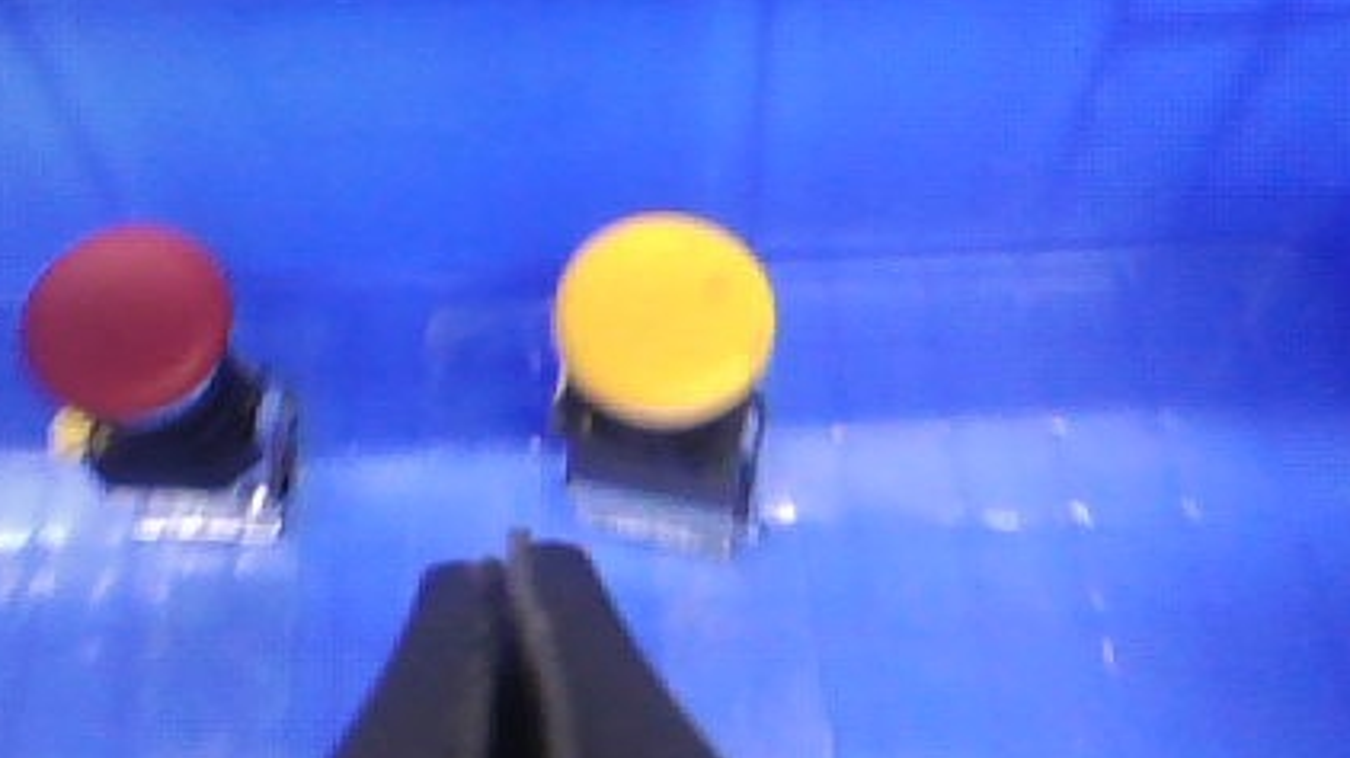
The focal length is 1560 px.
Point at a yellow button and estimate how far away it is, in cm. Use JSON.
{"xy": [663, 308], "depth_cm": 26.3}
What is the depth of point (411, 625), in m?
0.101
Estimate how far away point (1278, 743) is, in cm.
28.6
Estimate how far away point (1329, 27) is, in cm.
28.2
